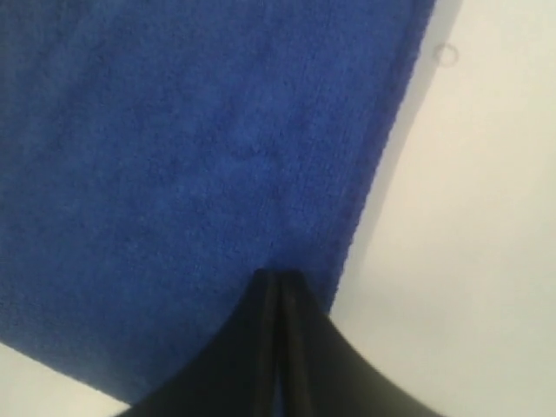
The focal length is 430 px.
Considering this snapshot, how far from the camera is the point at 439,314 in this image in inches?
4.58

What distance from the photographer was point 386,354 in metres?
0.122

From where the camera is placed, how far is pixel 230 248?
126 millimetres

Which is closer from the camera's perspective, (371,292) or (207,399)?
(207,399)

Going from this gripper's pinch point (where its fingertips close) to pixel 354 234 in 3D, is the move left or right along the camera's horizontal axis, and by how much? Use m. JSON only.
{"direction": "right", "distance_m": 0.022}

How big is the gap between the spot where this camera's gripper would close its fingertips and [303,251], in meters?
0.016

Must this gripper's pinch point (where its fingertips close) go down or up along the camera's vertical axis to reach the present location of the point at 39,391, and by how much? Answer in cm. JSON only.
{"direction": "down", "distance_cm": 4.4}

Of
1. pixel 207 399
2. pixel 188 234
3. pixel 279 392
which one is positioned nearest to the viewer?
pixel 207 399

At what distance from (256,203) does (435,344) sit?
0.205 ft

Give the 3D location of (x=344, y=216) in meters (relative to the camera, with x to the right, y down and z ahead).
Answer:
(0.019, 0.008, 0.118)

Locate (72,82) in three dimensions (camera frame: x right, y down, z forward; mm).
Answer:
(-64, -33, 134)

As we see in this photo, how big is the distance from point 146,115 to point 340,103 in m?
0.058

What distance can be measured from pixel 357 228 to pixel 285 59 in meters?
0.050

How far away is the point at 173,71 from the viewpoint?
12.5cm

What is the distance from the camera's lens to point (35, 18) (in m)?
0.134

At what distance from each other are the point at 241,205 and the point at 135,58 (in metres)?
0.054

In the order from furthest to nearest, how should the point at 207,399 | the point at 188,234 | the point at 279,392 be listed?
the point at 188,234
the point at 279,392
the point at 207,399

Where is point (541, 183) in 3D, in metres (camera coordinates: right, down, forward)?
(0.064, -0.001, 0.104)

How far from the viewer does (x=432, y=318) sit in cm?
11.7

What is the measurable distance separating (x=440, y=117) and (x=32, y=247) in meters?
0.133

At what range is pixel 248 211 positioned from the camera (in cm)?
12.4

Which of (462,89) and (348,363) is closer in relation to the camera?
(348,363)

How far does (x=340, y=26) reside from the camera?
4.41 inches

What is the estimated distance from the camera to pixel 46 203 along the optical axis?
0.464ft

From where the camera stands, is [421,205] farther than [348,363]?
Yes

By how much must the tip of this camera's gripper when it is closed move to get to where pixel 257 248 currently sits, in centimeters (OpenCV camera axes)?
(-0.5, -1.5, 0.4)

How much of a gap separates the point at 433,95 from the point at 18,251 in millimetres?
139
